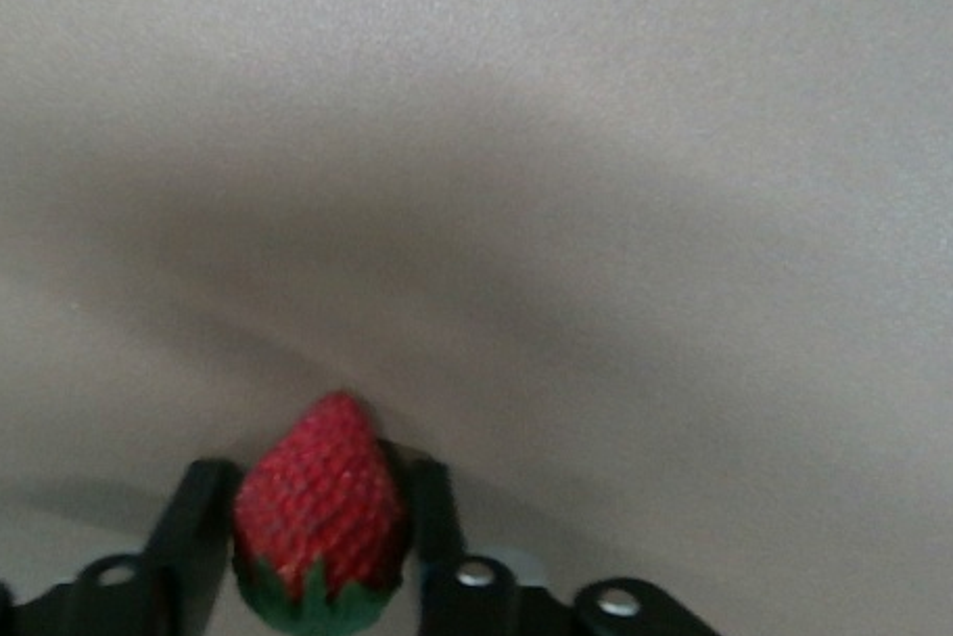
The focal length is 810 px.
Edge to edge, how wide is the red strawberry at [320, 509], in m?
0.03 m.
